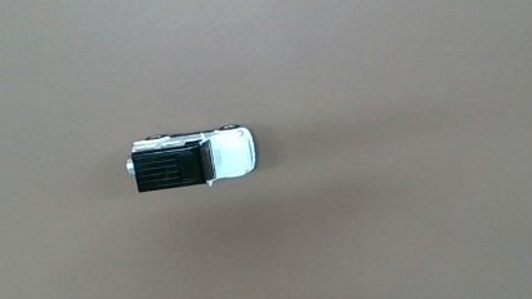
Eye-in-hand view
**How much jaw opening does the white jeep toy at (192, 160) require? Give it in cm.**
about 5 cm

